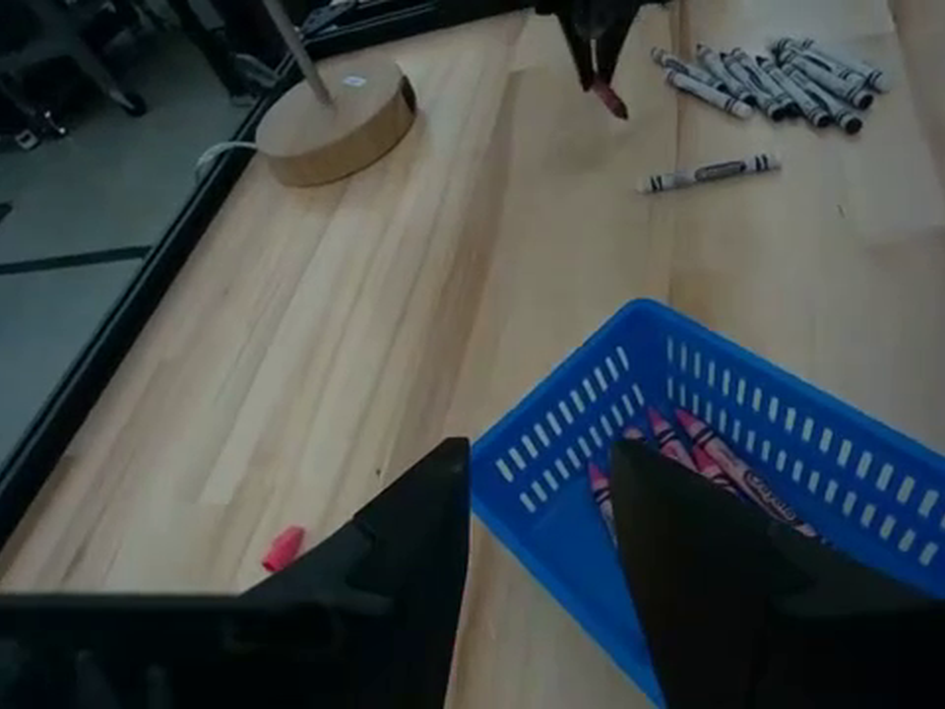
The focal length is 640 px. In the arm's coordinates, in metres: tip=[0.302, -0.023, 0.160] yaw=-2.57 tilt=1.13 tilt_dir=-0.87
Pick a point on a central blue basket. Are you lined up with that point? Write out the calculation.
Central blue basket: at (906, 511)
Going straight down, the gripper lands at: (632, 671)
Error right in the picture ≈ 0.097 m
Error up in the picture ≈ 0.047 m
Picture right, in the arm's axes = (cos(yaw), sin(yaw)) = (cos(-2.57), sin(-2.57)) = (-0.841, -0.541)
Picture up, in the arm's axes = (-sin(yaw), cos(yaw)) = (0.541, -0.841)
Move = error right · picture right + error up · picture up = 0.097 · (-0.841, -0.541) + 0.047 · (0.541, -0.841) = (-0.056, -0.092) m
Goal = tip + move = (0.302, -0.023) + (-0.056, -0.092) = (0.246, -0.115) m
Distance to move = √((-0.056)² + (-0.092)²) = 0.108 m
Lined up (within 0.02 m)? 0.108 ≥ 0.02, so no
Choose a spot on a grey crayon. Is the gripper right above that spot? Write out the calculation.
Grey crayon: at (818, 117)
Going straight down, the gripper lands at: (632, 671)
Error right in the picture ≈ 0.155 m
Error up in the picture ≈ 0.304 m
Picture right, in the arm's axes = (cos(yaw), sin(yaw)) = (cos(-2.57), sin(-2.57)) = (-0.841, -0.541)
Picture up, in the arm's axes = (-sin(yaw), cos(yaw)) = (0.541, -0.841)
Move = error right · picture right + error up · picture up = 0.155 · (-0.841, -0.541) + 0.304 · (0.541, -0.841) = (0.034, -0.340) m
Goal = tip + move = (0.302, -0.023) + (0.034, -0.340) = (0.336, -0.363) m
Distance to move = √(0.034² + (-0.340)²) = 0.342 m
Lined up (within 0.02 m)? 0.342 ≥ 0.02, so no
